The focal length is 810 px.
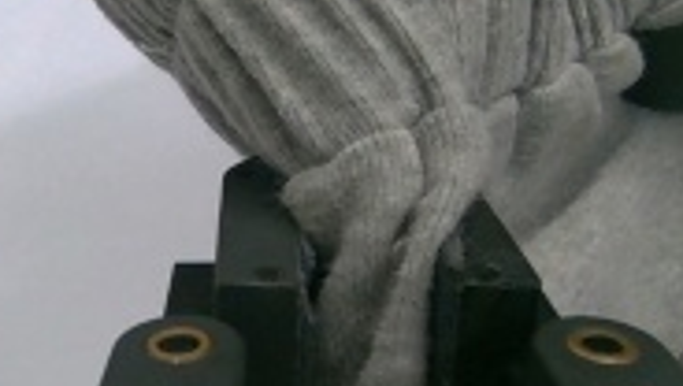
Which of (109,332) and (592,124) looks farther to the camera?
(109,332)

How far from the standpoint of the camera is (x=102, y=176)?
0.250 m

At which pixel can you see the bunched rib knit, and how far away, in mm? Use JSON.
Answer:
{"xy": [380, 228], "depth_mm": 93}

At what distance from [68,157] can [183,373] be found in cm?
19.8

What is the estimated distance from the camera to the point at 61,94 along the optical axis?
0.271 meters

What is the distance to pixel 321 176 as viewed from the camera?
0.311ft

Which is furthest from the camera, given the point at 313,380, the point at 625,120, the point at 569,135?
the point at 625,120

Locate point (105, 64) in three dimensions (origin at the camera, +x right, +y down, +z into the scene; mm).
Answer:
(-87, -47, 289)

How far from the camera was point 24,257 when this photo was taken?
219 mm

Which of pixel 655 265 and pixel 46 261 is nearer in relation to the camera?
pixel 655 265

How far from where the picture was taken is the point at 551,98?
131mm

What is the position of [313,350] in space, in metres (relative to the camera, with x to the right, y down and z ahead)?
(-0.003, 0.018, 0.093)

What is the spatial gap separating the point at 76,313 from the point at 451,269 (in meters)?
0.153

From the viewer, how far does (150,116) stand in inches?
10.85

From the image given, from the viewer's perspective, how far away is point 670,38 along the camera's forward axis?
0.162 metres

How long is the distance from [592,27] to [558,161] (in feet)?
0.076

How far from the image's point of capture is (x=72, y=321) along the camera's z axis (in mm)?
209
